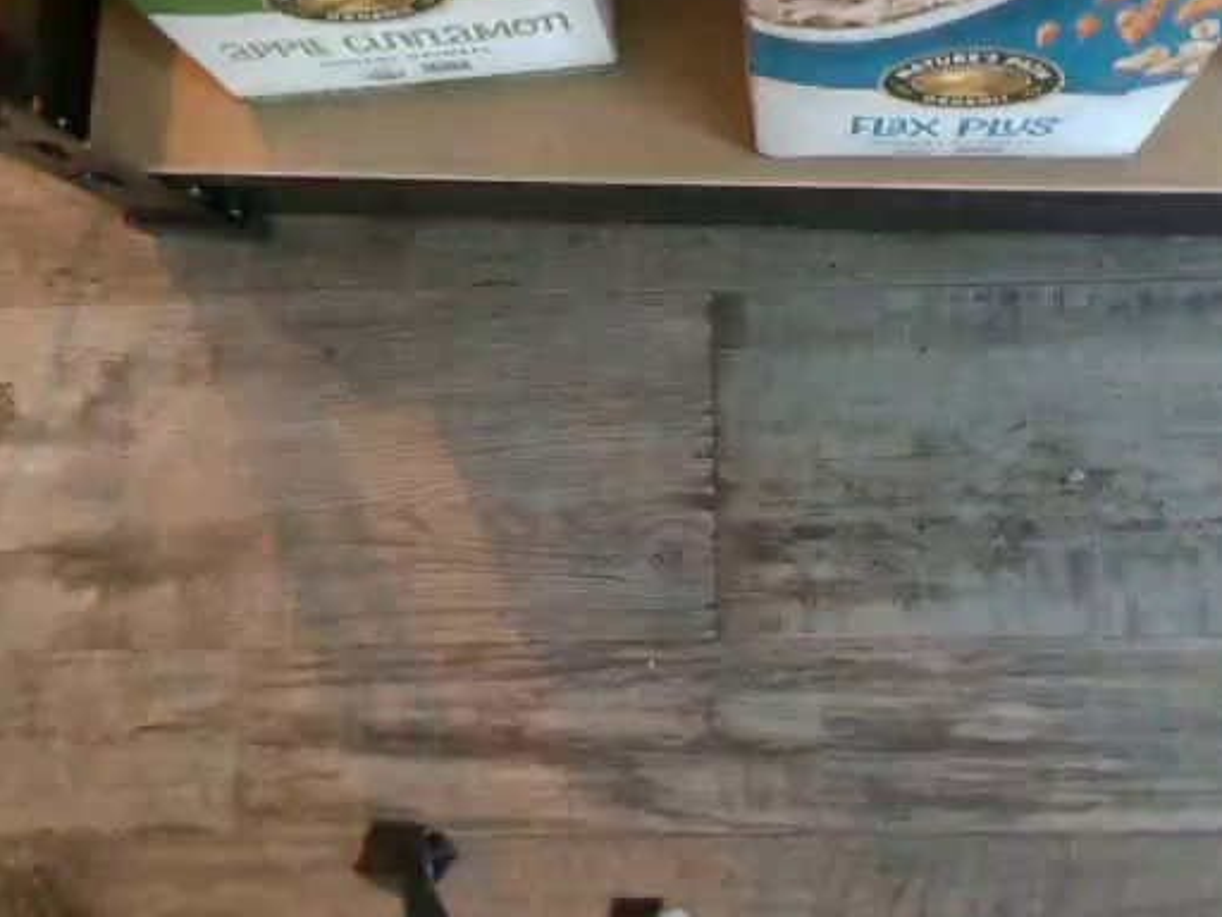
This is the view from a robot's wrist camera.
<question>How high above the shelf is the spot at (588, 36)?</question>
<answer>Roughly 3.3 centimetres</answer>
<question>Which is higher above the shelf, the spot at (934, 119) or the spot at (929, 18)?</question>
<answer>The spot at (929, 18)</answer>
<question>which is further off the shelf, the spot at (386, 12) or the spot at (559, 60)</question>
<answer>The spot at (386, 12)</answer>
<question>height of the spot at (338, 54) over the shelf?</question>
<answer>Roughly 4.5 centimetres</answer>
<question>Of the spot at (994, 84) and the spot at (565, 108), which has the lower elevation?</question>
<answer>The spot at (565, 108)</answer>
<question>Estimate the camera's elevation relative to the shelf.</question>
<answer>Roughly 46.9 centimetres</answer>
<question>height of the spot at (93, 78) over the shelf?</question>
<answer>Roughly 0.0 centimetres</answer>
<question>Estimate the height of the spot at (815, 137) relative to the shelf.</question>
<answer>Roughly 3.3 centimetres</answer>
